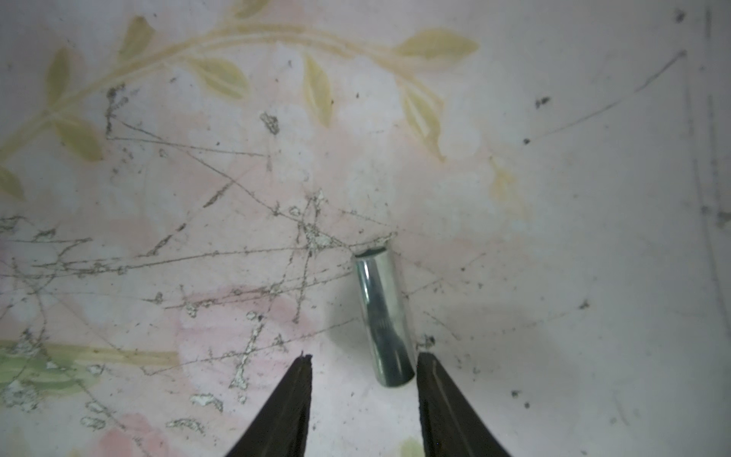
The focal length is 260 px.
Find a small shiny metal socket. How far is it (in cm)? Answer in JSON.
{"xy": [381, 316], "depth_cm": 10.1}
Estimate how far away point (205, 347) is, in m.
0.125
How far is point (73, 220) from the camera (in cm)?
12.8
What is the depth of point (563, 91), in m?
0.092
